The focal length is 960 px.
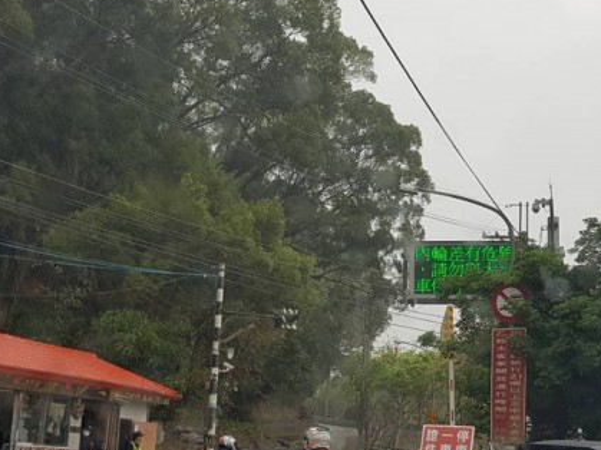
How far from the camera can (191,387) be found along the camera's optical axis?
32.8m

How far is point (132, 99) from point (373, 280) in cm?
1783

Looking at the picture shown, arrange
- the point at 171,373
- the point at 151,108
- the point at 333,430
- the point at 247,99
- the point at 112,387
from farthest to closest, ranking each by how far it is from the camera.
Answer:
the point at 333,430 > the point at 247,99 > the point at 151,108 > the point at 171,373 > the point at 112,387

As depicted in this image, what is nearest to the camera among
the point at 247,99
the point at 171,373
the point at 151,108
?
the point at 171,373

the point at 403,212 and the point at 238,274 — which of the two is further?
the point at 403,212

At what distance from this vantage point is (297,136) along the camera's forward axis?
44.2 metres

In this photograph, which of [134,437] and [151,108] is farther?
[151,108]

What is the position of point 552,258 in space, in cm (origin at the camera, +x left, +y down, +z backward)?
(-513, 69, -2001)

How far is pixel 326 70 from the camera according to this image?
4640 centimetres

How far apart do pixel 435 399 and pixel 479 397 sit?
40.9 meters

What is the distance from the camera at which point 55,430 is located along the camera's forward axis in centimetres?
2036

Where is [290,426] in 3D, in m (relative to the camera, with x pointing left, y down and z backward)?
(0.58, 11.33, -53.76)

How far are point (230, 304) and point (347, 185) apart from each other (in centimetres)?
1476

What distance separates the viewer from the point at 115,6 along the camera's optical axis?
3659cm

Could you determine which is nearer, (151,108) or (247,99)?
(151,108)

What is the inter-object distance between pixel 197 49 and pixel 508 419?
27260 millimetres

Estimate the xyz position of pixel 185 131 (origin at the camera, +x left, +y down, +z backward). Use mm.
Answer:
(5228, -4277, -43454)

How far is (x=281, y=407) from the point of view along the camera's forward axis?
51749 mm

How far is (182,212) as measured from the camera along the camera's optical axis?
34013mm

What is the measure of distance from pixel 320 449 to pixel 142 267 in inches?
924

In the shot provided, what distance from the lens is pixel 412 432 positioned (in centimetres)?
6256

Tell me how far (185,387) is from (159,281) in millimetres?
3740

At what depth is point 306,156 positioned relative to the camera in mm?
44449
